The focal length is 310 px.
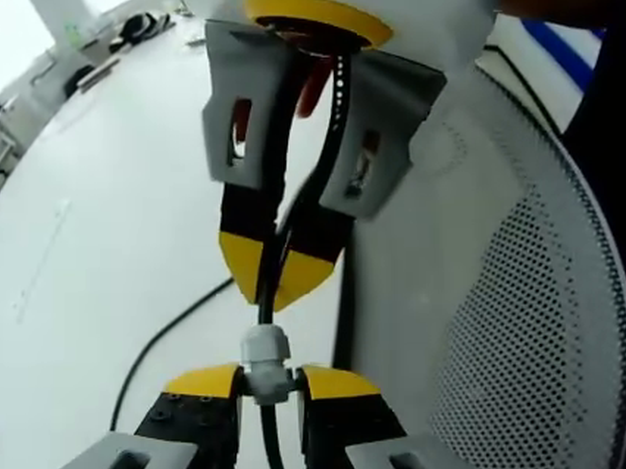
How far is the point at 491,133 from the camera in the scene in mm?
167

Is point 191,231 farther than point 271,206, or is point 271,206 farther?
point 191,231

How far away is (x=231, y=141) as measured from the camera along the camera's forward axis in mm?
112

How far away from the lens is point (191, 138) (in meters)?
0.54

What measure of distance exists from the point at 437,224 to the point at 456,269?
1.56 inches

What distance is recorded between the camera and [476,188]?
0.612 feet

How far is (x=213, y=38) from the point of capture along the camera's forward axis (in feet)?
0.28

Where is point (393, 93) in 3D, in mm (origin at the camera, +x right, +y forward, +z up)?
(27, 92, 45)

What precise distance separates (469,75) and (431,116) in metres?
0.06

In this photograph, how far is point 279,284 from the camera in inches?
5.52

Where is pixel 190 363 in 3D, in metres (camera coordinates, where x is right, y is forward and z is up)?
(-0.135, 0.314, -0.149)

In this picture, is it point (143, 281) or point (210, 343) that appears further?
point (143, 281)

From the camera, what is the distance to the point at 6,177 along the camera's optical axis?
6.376 feet

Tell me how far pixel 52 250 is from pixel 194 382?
59.9cm

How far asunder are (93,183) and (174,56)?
0.58 metres

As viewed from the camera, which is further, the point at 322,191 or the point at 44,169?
the point at 44,169

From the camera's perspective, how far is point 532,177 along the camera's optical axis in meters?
0.14

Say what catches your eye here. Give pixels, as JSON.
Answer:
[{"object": "small white cable gland", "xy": [266, 365]}, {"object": "black cable", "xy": [149, 344]}]
